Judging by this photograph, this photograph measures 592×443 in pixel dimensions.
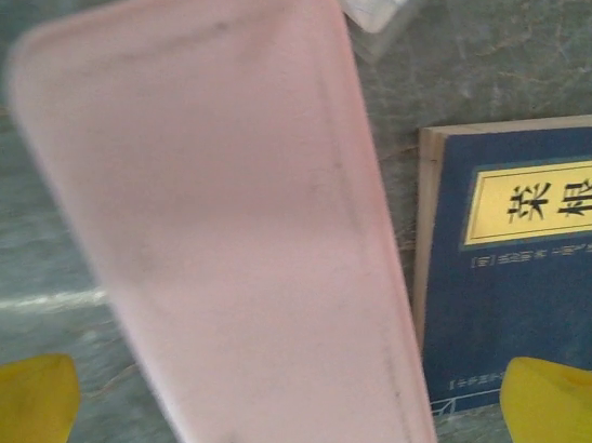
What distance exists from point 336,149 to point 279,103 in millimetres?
20

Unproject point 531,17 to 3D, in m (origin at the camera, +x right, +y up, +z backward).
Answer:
(0.086, 0.074, -0.153)

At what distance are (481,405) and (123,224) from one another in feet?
0.588

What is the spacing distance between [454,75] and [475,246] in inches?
2.57

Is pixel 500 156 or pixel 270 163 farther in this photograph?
pixel 500 156

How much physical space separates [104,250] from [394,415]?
0.378 feet

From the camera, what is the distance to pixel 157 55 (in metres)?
0.107

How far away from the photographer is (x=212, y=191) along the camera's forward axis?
11.8cm

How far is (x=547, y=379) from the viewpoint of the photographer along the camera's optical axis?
8.0 cm

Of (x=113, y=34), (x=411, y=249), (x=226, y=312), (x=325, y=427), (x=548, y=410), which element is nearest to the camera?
(x=548, y=410)

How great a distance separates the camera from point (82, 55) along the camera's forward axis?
4.10 inches

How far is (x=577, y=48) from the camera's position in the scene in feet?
0.525

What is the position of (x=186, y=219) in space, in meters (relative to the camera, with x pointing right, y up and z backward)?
(-0.031, 0.000, -0.119)

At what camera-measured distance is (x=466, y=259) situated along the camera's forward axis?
6.55 inches

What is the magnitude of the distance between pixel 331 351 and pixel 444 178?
0.072m

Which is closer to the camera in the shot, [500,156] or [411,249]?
[500,156]

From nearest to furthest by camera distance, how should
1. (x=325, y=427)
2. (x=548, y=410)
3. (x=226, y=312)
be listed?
(x=548, y=410)
(x=226, y=312)
(x=325, y=427)

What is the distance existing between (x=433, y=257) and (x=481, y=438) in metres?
0.117

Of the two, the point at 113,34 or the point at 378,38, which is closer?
the point at 113,34

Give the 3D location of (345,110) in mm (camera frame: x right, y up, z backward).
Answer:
(14, 31, -118)

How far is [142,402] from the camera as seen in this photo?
17.0 centimetres

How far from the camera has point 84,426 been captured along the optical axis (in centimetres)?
16.8

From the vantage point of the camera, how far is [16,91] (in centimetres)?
10.4
